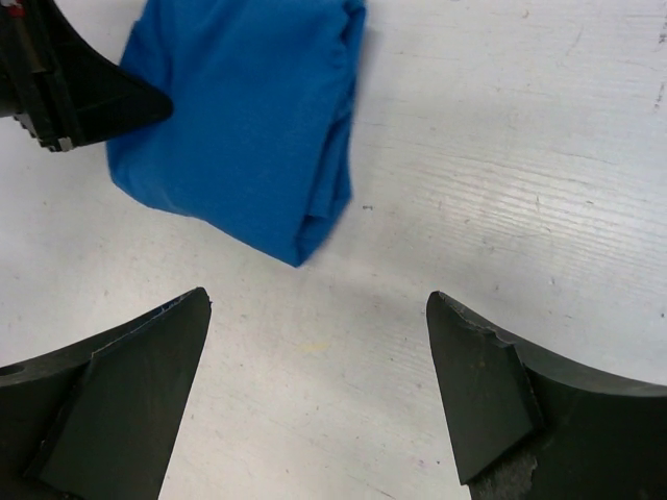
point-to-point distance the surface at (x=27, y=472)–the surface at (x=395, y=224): 229 millimeters.
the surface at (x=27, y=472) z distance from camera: 66 millimeters.
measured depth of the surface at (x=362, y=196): 278 millimeters.
